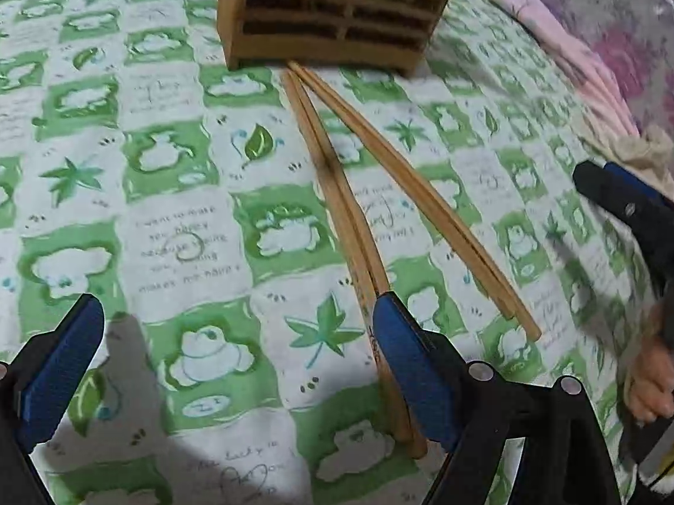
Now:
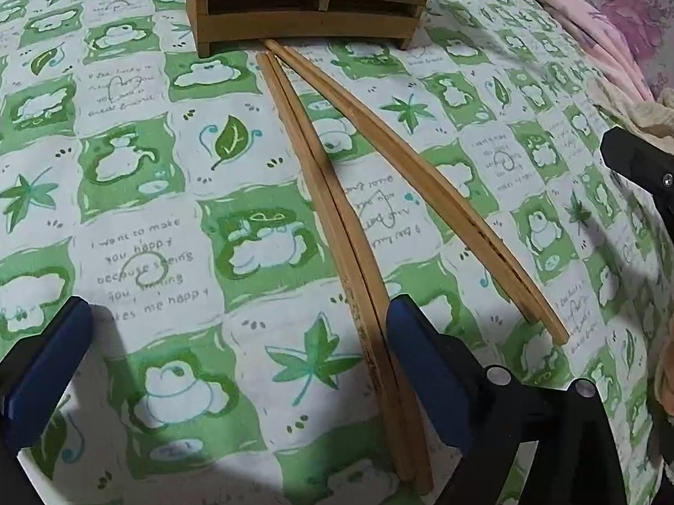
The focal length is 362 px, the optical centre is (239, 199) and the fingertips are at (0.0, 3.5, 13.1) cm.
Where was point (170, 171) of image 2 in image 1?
[206, 166]
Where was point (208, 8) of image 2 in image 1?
[243, 28]
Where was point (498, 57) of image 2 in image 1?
[490, 90]
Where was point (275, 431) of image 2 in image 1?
[290, 390]
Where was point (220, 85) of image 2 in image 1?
[248, 97]
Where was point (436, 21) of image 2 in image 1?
[438, 54]
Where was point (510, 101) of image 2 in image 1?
[498, 130]
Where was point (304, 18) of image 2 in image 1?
[324, 44]
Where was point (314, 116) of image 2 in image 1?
[329, 130]
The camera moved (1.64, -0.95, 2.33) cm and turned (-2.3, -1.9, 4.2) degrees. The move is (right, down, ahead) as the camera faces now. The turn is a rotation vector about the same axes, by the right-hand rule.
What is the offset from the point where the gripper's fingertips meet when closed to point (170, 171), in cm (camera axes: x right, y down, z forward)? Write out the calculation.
Match in image 1: (206, 166)
Lens distortion: small
Without the rotation = (206, 166) rotated by (2.3, 1.9, -4.2) degrees = (215, 153)
Shift in x = 215 - 170 = 45 px
Pixels from centre = 215 - 239 = -24 px
Depth = (focal length * move right - pixels from centre * move ahead) / shift = (362 * 1.64 - (-24) * 2.33) / 45 = (593.68 - (-55.92)) / 45 = 649.6 / 45 = 14.4 cm
Right of the camera = (x - centre x) * depth / focal length = (170 - 239) * 14.4 / 362 = -2.7 cm
Down from the camera = (y - centre y) * depth / focal length = (171 - 199) * 14.4 / 362 = -1.1 cm
From the fingertips = (right, down, depth) - fingertips = (-2.7, -1.1, 14.4) - (0.0, 3.5, 13.1) = (-2.7, -4.6, 1.3) cm
Between the fingers? no
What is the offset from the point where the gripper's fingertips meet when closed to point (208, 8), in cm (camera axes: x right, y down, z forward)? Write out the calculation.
Match in image 1: (243, 28)
Lens distortion: too large to triangulate
Depth: about 16.4 cm
Right of the camera: about -1.6 cm
Down from the camera: about -9.6 cm
From the fingertips = (right, down, depth) - fingertips = (-1.6, -9.6, 16.4) - (0.0, 3.5, 13.1) = (-1.6, -13.1, 3.3) cm
Between the fingers? no
